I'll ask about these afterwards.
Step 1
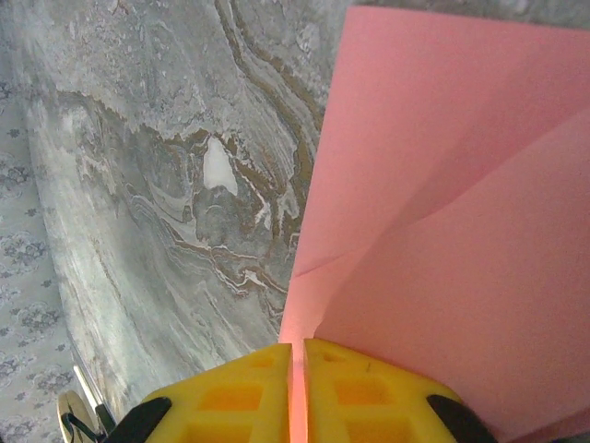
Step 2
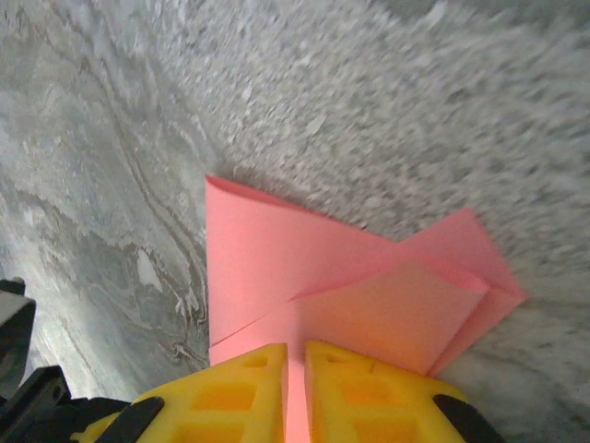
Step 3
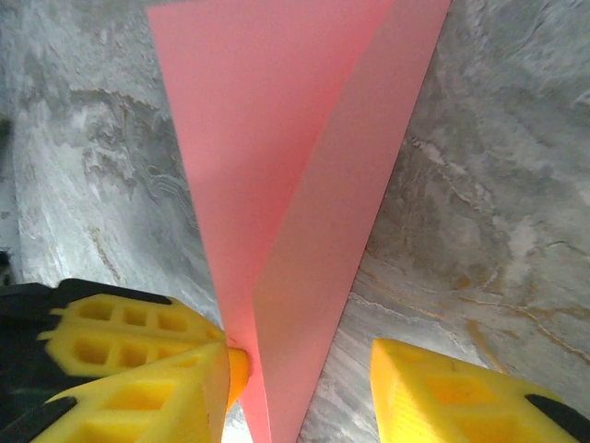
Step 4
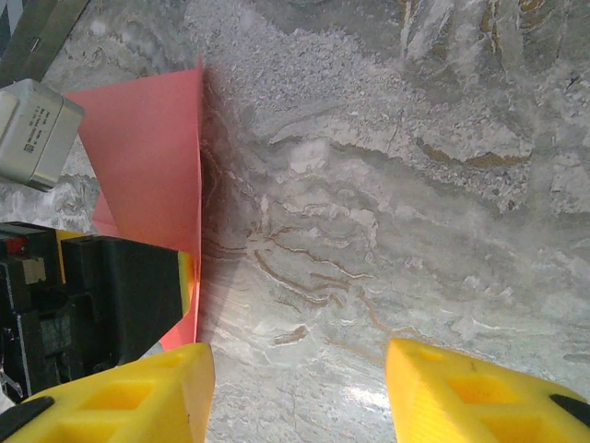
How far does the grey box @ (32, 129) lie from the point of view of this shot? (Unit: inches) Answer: 5.7 inches
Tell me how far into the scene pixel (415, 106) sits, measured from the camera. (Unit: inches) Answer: 5.7 inches
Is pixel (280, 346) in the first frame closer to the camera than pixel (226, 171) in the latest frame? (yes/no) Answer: yes
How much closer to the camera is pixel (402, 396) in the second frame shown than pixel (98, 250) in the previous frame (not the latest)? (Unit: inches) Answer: 9.2 inches
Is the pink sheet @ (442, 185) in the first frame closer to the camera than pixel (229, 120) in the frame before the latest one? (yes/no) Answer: yes
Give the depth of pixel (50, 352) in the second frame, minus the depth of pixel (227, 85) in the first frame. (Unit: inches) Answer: 12.1 inches
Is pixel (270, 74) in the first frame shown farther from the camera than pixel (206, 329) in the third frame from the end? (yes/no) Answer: no
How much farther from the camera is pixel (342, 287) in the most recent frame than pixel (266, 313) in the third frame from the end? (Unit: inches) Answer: 2.7 inches
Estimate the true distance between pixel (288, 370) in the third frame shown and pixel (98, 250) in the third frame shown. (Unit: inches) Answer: 9.2 inches
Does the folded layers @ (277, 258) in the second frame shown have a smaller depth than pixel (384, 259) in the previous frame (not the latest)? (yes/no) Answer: yes
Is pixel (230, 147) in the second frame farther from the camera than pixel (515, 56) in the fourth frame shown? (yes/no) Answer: no
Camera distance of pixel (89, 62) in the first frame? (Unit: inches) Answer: 8.0 inches
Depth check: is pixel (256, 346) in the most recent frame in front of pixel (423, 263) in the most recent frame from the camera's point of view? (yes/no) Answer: no
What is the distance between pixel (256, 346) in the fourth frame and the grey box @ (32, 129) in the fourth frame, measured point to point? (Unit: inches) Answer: 5.9 inches
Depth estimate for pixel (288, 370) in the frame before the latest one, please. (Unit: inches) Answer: 5.4 inches
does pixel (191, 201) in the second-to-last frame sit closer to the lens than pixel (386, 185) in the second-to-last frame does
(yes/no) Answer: no
